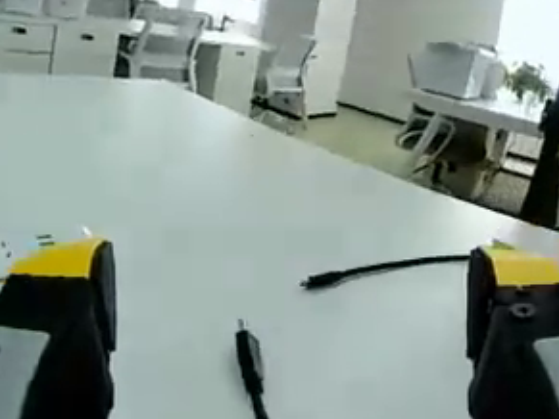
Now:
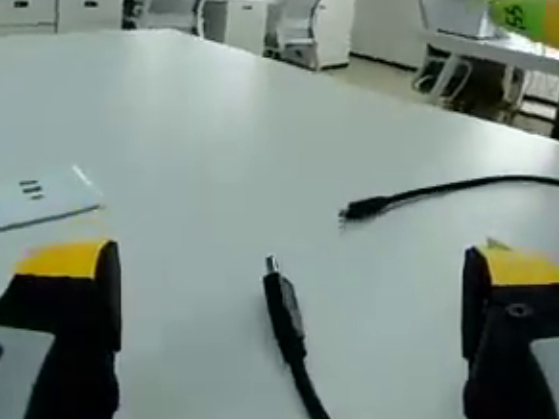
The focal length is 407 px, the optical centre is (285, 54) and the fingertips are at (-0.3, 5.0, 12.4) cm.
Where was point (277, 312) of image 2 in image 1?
[243, 366]
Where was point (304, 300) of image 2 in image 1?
[267, 358]
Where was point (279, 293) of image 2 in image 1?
[248, 348]
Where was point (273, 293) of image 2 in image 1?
[243, 347]
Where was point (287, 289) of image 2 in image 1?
[254, 345]
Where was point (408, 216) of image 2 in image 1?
[367, 287]
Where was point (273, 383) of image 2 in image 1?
out of view
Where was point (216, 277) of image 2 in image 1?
[193, 331]
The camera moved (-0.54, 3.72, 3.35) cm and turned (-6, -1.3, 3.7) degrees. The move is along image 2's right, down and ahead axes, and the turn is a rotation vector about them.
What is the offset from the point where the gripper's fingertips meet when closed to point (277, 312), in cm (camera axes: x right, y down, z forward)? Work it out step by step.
In image 1: (243, 366)
Lens distortion: too large to triangulate
Estimated depth: about 17.3 cm
Right of the camera: about -0.4 cm
Down from the camera: about 12.8 cm
From the fingertips = (right, down, depth) - fingertips = (-0.4, 12.8, 17.3) - (-0.3, 5.0, 12.4) = (-0.1, 7.8, 4.9) cm
If I closed now, would that point be between the fingertips? no
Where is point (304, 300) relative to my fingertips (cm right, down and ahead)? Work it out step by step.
In image 1: (267, 358)
Lens distortion: too large to triangulate
Estimated depth: about 19.7 cm
Right of the camera: about 1.0 cm
Down from the camera: about 13.7 cm
From the fingertips = (right, down, depth) - fingertips = (1.0, 13.7, 19.7) - (-0.3, 5.0, 12.4) = (1.3, 8.7, 7.3) cm
If I closed now, would that point be between the fingertips? no
